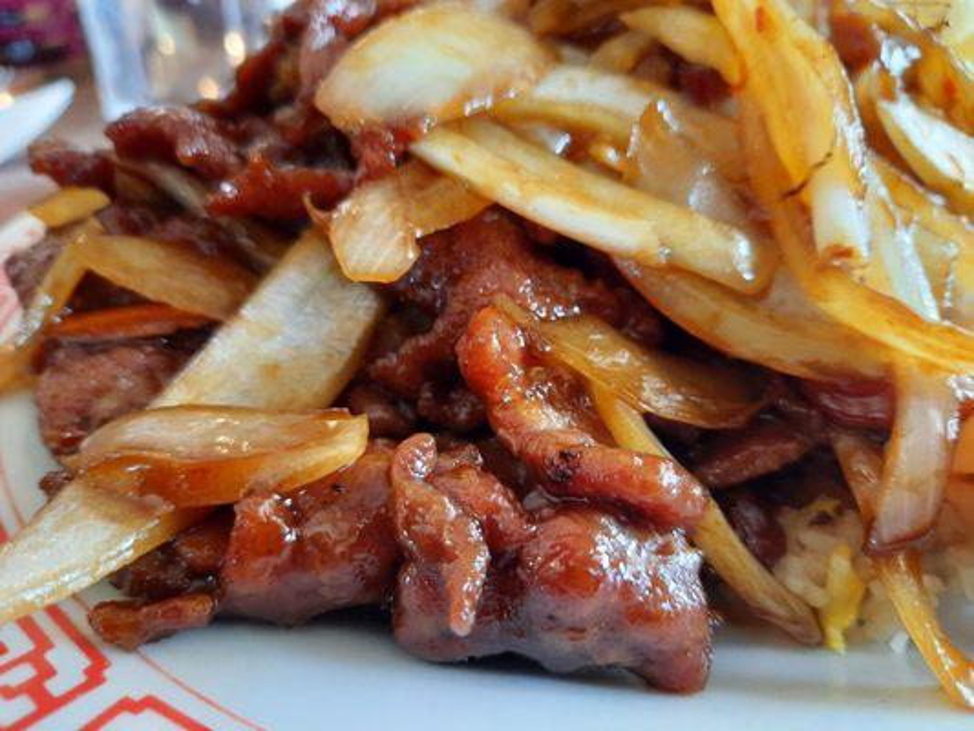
1. Longest side of the white onion slice at pixel (x=591, y=203) — how long?
2.0 in
